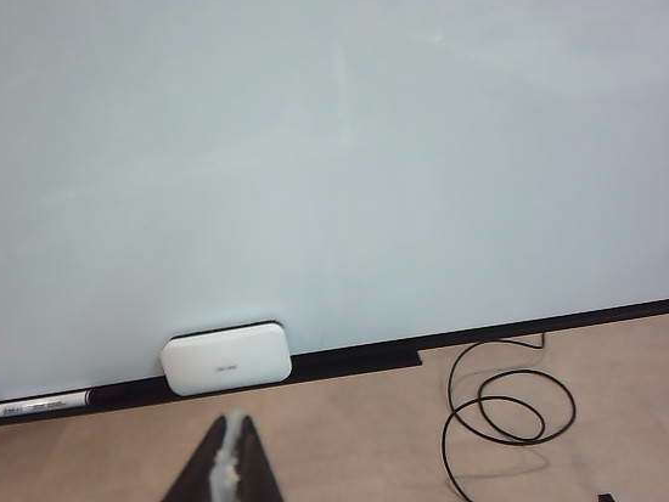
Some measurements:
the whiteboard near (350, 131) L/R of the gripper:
right
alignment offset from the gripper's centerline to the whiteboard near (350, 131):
right by 5.9 centimeters, down by 12.0 centimeters
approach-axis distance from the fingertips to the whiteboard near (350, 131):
40.2 centimeters
